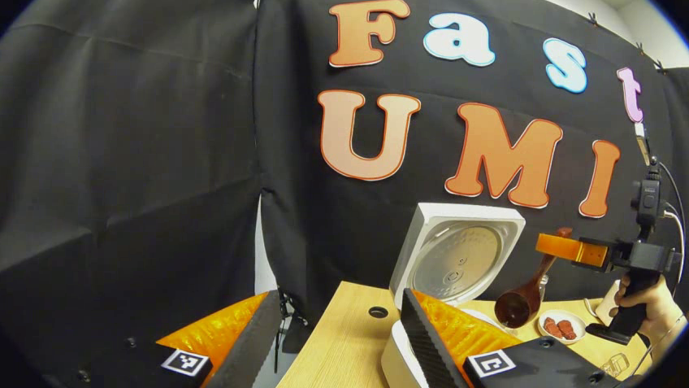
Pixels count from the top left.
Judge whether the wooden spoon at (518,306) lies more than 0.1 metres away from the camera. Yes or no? Yes.
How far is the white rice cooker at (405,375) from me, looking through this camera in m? Looks like 0.315 metres.
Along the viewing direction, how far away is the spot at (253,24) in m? Its depth is about 0.757 metres.
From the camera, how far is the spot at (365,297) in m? 0.763 metres or so.
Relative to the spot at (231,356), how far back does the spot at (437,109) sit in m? Approximately 0.625 metres.
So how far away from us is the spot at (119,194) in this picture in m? Its depth is about 0.370 metres.
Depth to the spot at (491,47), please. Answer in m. It's roughly 0.605 metres from the lens.
